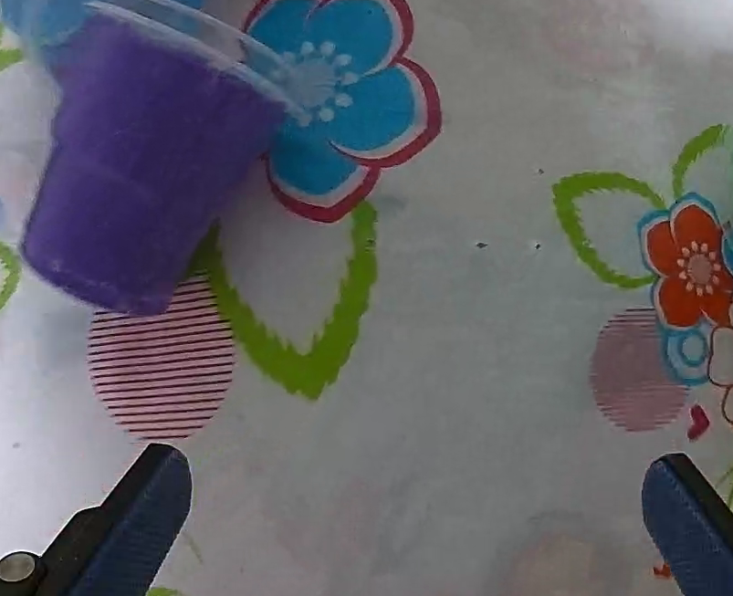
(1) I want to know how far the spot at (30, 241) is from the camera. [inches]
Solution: ~5.4 inches
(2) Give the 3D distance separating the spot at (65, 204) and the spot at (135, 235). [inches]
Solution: ~0.9 inches
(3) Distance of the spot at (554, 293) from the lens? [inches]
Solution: ~6.4 inches
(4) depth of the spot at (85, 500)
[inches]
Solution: ~7.0 inches
